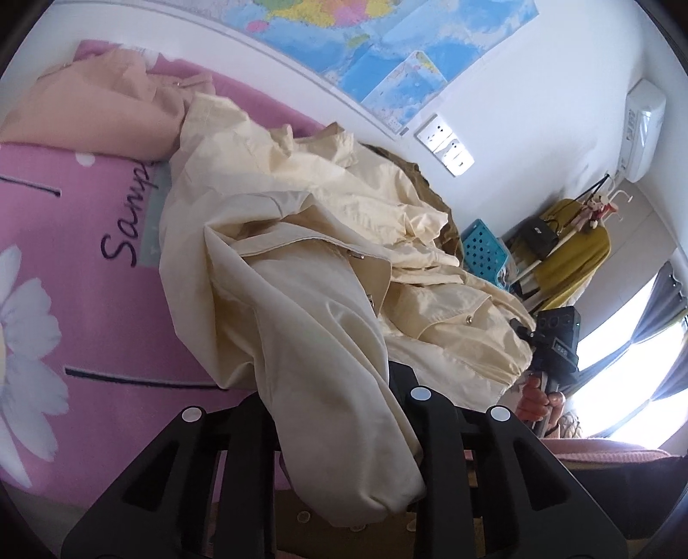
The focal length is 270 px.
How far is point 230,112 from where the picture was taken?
0.731ft

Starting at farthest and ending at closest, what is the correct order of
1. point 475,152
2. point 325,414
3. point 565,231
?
point 565,231 → point 475,152 → point 325,414

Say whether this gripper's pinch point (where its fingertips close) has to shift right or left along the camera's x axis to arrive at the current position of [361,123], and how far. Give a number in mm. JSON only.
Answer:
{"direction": "right", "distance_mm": 41}

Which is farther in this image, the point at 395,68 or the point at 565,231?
the point at 565,231

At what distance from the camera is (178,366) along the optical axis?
0.151 m

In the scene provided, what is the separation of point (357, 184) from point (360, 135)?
11.41 inches

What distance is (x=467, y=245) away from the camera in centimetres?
103.9

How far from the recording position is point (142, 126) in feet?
0.596

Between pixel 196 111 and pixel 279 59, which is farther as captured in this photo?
pixel 279 59

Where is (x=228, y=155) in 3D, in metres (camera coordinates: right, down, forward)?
(-0.100, -0.108, 0.198)

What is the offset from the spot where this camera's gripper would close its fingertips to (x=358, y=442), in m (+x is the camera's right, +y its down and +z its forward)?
(0.004, 0.006, -0.073)

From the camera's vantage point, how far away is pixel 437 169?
0.713 metres

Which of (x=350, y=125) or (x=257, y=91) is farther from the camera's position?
(x=350, y=125)

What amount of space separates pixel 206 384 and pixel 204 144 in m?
0.192

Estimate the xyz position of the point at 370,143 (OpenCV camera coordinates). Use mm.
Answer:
(66, -330, 584)

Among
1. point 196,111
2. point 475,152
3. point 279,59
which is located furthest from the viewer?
point 475,152

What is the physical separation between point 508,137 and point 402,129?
41.6cm

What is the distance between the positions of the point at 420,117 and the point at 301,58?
1.063 ft

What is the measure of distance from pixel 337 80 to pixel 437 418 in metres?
0.567

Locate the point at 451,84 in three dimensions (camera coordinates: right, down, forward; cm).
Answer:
(26.2, -47.1, 47.4)

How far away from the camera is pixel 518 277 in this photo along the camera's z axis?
1132 millimetres

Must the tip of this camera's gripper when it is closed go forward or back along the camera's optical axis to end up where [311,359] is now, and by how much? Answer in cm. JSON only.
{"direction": "back", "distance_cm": 5.9}

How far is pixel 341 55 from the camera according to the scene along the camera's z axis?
0.376 m

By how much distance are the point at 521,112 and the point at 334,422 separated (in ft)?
3.092

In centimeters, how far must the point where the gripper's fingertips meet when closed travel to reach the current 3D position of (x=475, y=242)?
106.2

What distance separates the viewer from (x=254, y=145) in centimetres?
23.3

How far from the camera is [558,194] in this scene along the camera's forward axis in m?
1.037
